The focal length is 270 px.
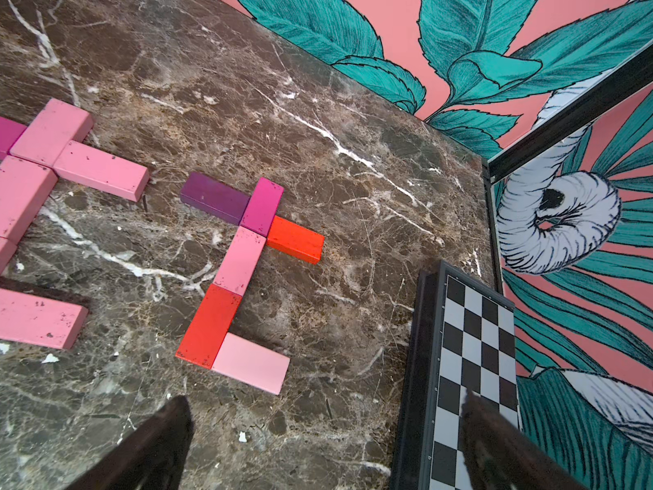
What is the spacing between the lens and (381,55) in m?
0.46

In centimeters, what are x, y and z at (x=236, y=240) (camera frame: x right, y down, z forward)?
(-8.8, -0.4, 26.7)

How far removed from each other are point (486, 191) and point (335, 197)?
0.33m

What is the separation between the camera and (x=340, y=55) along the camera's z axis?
0.47 meters

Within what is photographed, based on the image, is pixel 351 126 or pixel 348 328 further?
pixel 351 126

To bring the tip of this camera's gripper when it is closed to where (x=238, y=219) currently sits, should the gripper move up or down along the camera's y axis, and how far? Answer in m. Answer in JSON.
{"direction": "up", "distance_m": 0.076}

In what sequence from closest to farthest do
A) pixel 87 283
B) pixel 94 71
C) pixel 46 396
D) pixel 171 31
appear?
pixel 46 396
pixel 87 283
pixel 94 71
pixel 171 31

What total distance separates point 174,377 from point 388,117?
44.4cm

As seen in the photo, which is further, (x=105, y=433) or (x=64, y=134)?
(x=64, y=134)

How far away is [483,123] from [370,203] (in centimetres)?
32.4

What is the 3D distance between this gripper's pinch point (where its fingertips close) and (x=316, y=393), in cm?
18.5

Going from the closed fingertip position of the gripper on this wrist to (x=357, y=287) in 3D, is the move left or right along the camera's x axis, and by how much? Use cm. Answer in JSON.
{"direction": "right", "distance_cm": 3.6}

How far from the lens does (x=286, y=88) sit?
0.39 meters

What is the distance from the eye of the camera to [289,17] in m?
0.44

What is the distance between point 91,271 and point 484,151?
0.66 metres

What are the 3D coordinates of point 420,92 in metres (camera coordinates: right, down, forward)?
(0.170, -0.254, 0.501)

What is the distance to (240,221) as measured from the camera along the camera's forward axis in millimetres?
279

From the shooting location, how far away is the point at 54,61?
27.0 cm

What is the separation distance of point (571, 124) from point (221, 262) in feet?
1.93

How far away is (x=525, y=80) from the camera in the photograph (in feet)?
1.50

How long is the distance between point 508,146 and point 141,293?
2.138ft

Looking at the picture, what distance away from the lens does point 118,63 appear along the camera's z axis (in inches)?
11.71

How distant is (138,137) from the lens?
278mm

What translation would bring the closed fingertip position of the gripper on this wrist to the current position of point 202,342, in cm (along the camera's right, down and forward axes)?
(-10.2, 2.2, 13.0)

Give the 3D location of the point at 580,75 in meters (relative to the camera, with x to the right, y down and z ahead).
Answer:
(0.398, -0.247, 0.439)

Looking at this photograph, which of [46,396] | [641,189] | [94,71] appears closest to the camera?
[46,396]

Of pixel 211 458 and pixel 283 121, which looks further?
pixel 283 121
